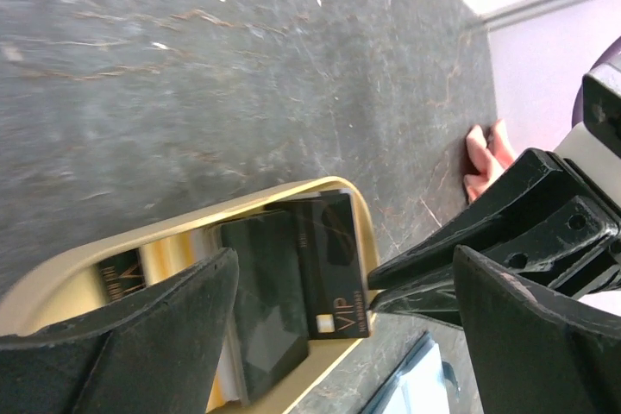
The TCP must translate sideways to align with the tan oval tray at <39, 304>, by 9.8 centimetres left.
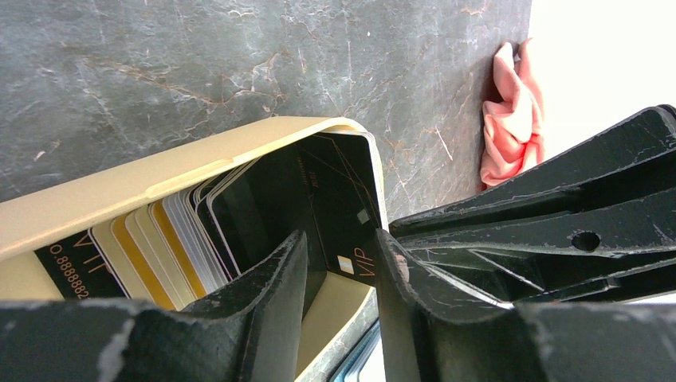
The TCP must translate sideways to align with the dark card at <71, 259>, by 8.4 centimetres left.
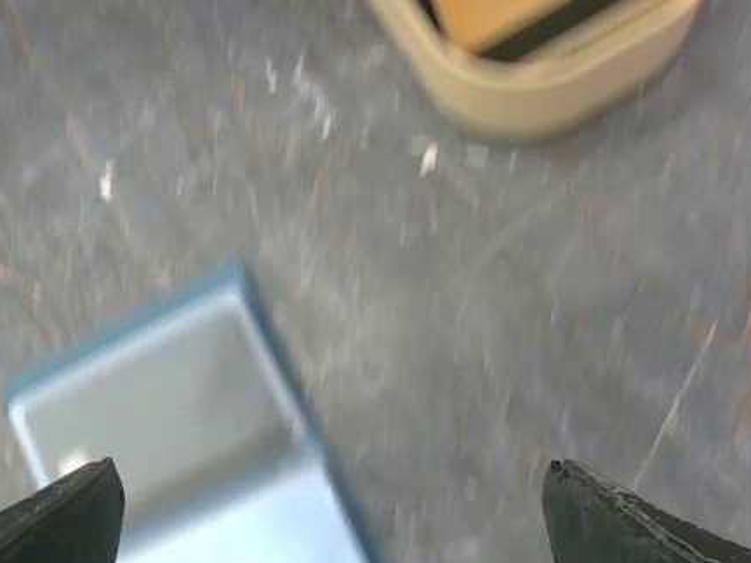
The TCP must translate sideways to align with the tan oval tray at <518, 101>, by 6.0 centimetres right.
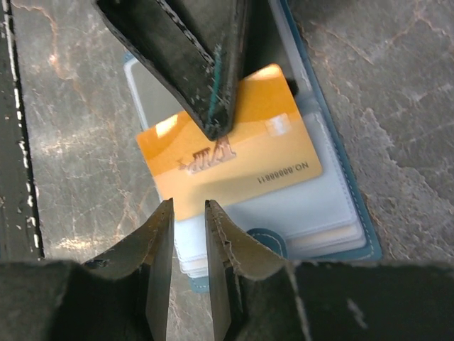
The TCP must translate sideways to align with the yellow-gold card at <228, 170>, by 2.0 centimetres right.
